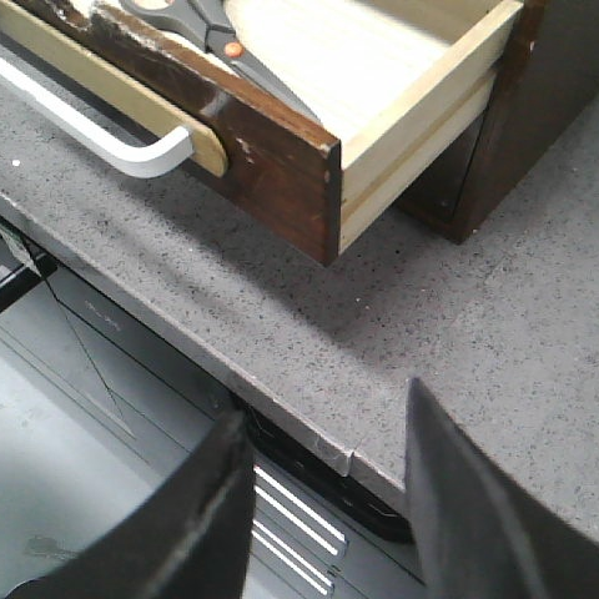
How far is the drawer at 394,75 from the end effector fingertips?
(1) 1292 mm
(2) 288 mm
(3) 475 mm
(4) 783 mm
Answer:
(2) 288 mm
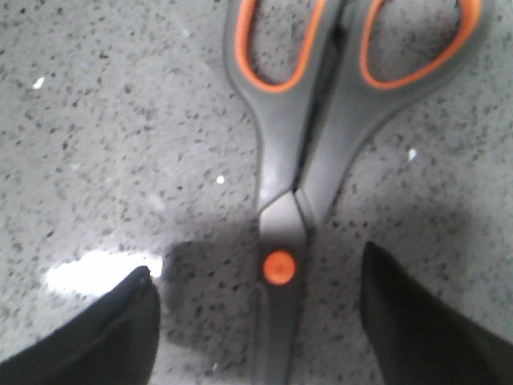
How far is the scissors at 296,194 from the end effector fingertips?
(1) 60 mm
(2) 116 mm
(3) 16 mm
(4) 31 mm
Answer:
(4) 31 mm
